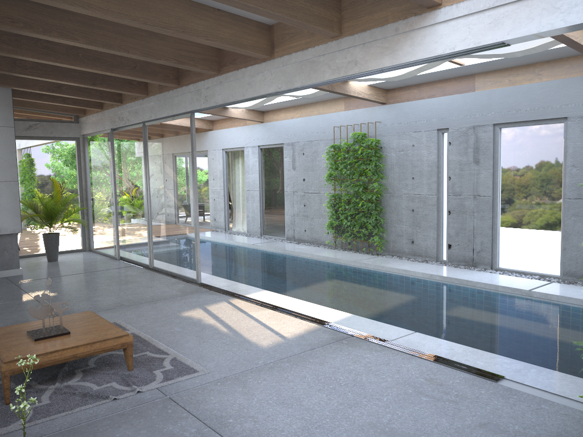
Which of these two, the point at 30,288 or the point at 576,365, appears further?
the point at 30,288

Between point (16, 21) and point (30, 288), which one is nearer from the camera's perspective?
point (16, 21)

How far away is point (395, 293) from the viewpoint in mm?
7468

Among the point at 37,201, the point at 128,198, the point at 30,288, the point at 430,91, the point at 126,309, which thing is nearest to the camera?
the point at 126,309

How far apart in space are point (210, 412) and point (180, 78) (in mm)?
5526

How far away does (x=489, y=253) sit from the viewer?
342 inches

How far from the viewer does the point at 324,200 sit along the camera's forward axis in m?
11.8

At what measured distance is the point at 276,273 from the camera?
30.0 ft

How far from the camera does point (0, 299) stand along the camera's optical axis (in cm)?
740

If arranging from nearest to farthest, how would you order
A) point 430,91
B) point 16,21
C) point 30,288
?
point 16,21 → point 30,288 → point 430,91

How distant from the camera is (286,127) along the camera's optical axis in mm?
12638

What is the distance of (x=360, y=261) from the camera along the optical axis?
976 centimetres

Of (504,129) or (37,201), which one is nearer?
(504,129)

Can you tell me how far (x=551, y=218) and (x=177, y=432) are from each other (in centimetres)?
674

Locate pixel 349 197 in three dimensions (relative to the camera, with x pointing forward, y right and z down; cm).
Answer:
(1079, 125, -44)

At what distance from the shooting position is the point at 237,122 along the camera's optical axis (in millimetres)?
14502

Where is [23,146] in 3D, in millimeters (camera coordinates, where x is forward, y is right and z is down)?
(11085, -5881, -1581)

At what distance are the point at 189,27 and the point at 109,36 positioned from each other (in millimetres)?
1252

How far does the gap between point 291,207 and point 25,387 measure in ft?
29.4

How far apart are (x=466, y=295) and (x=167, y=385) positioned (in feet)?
15.5

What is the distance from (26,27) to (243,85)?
2518 millimetres

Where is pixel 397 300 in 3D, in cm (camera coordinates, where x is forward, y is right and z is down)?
(708, 148, 115)

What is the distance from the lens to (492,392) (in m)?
3.99
